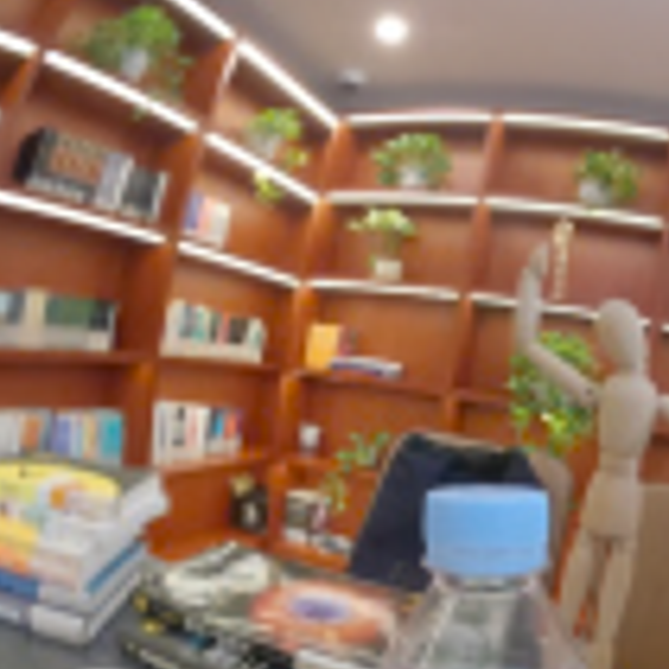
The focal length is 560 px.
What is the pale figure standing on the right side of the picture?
It is a jointed wooden mannequin with one arm raised.
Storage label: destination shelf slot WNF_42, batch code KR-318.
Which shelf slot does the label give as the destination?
The destination shelf slot is WNF_42.
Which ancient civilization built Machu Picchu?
The Inca
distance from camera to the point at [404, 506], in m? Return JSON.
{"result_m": 0.98}
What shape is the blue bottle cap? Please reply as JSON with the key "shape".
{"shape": "cylindrical"}
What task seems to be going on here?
Possibly handling items on a desk
